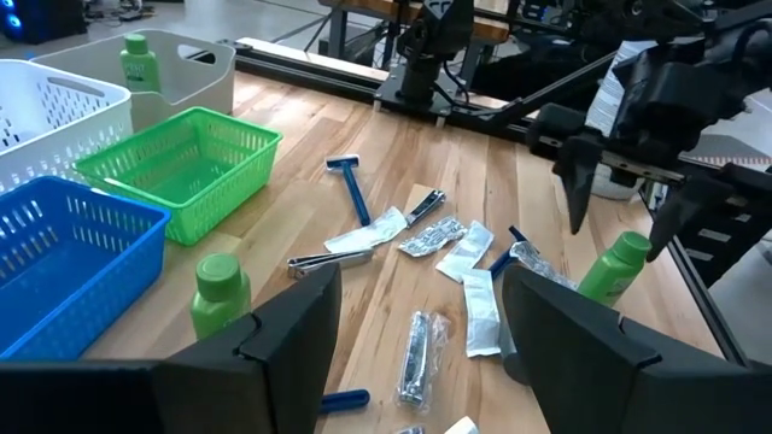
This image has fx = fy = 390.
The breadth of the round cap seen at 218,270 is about 2 cm.
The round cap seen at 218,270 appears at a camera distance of 20 cm.
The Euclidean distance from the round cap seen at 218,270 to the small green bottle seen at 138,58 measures 40 cm.
